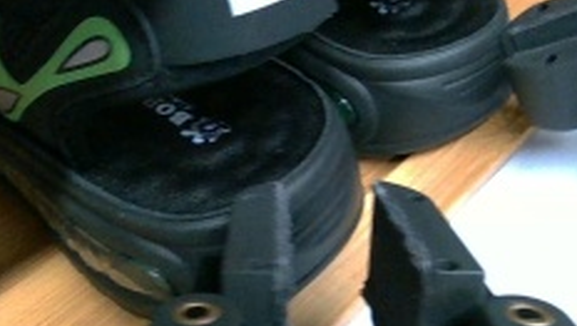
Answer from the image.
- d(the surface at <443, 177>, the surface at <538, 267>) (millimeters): 35
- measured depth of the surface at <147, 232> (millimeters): 94
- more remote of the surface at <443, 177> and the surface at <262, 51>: surface at <443, 177>
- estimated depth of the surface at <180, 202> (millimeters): 95
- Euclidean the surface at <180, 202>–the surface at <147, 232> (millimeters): 8
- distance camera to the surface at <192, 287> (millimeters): 95
